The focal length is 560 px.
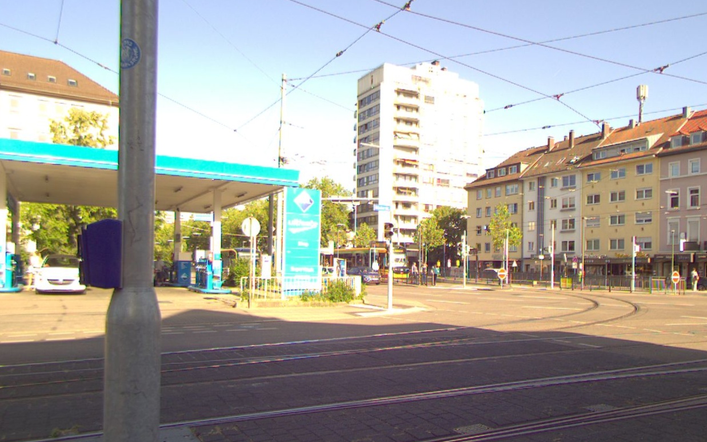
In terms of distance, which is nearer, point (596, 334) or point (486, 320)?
point (596, 334)

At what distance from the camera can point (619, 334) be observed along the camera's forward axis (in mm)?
10920

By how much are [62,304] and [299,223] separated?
7.71 metres

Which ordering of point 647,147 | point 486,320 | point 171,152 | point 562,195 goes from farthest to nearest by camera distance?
point 562,195 → point 647,147 → point 171,152 → point 486,320

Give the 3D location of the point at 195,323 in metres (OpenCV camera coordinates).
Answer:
(-3.67, 2.32, 13.19)

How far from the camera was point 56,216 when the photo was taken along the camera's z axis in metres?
43.4

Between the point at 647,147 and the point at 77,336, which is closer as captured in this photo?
the point at 77,336

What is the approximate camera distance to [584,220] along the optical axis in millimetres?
70960

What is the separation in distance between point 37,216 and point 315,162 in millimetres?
30113

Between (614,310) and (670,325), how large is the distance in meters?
4.05

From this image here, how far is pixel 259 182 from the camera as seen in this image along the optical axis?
2553 centimetres

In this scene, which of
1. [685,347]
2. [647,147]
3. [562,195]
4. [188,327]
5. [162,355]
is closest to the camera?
[162,355]

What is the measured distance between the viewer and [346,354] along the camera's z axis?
819 centimetres

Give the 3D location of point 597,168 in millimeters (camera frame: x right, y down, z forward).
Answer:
(30455, -6211, 69498)

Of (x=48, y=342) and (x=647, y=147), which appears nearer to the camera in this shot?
(x=48, y=342)

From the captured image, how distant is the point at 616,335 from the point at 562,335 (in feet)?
3.50

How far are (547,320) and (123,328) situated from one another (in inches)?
385

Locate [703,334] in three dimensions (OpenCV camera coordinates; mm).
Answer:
(7156, 2217, 11051)

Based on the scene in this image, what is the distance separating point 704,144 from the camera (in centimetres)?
5798

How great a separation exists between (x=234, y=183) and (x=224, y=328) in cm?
1485

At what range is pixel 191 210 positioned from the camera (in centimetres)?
4259

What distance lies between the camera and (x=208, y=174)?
23.2 m

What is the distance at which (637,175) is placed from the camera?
64.6 m
